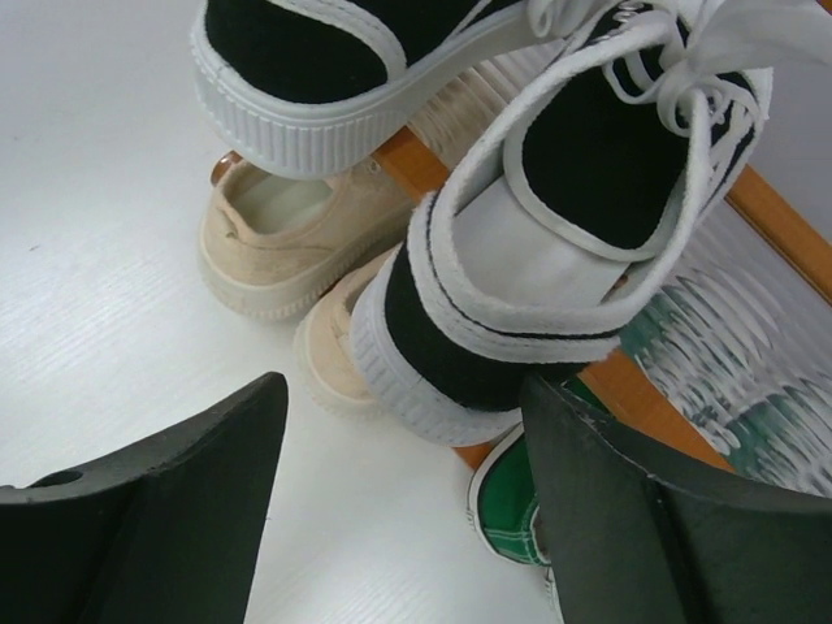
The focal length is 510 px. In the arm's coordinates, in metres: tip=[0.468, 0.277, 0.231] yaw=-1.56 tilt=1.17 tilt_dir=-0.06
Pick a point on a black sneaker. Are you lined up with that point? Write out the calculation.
Black sneaker: at (307, 83)
Spot straight below the gripper: (397, 390)
Gap right in the image ≈ -0.034 m
Gap up in the image ≈ 0.100 m
Image right, in the arm's axes = (cos(yaw), sin(yaw)) = (cos(-1.56), sin(-1.56)) = (0.011, -1.000)
Image up, in the arm's axes = (-sin(yaw), cos(yaw)) = (1.000, 0.011)
Move = gap right × image right + gap up × image up = -0.034 × (0.011, -1.000) + 0.100 × (1.000, 0.011) = (0.100, 0.035) m
Target = tip + move = (0.468, 0.277) + (0.100, 0.035) = (0.568, 0.312) m
Length of the move = √(0.100² + 0.035²) = 0.106 m
Lined up (within 0.02 m)? 0.106 ≥ 0.02, so no
